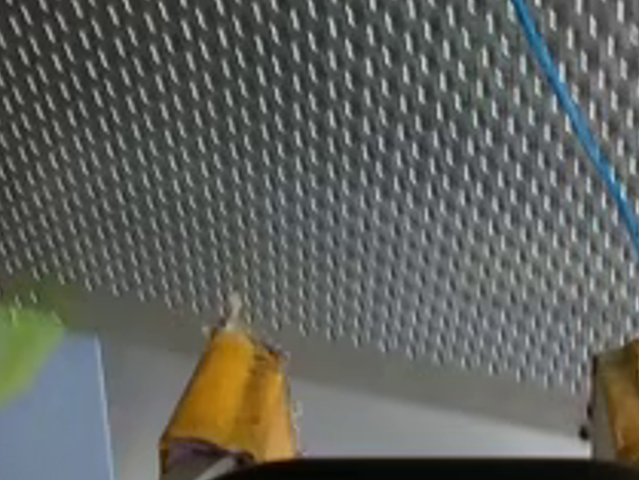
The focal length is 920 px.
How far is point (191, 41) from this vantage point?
1.669ft

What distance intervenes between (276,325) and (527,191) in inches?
9.30

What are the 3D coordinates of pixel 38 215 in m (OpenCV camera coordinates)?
(-0.190, -0.017, 0.656)

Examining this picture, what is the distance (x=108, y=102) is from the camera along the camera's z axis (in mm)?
559

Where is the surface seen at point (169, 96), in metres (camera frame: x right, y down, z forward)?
(-0.085, -0.083, 0.544)

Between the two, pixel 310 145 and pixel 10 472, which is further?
pixel 10 472

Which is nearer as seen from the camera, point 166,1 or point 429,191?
point 166,1

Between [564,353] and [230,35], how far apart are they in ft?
1.013

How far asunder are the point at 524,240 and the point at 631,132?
105 mm

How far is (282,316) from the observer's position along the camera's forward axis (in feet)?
2.203

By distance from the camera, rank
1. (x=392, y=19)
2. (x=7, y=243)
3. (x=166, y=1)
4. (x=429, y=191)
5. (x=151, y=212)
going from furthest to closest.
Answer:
(x=7, y=243), (x=151, y=212), (x=429, y=191), (x=166, y=1), (x=392, y=19)

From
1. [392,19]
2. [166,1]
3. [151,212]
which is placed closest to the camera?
[392,19]

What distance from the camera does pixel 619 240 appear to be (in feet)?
1.736

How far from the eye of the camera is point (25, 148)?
60.8 centimetres

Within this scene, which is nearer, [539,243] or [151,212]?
[539,243]

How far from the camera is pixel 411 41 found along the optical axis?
1.541 feet

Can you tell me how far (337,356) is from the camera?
0.690 m

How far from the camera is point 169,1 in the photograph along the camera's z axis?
0.493m

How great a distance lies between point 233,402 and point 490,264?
47.0 cm

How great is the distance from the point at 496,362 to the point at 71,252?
0.311 m

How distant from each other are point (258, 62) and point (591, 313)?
265 millimetres

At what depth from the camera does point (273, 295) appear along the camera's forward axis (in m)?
0.654

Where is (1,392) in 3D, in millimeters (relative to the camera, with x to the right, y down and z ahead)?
(-242, 117, 747)
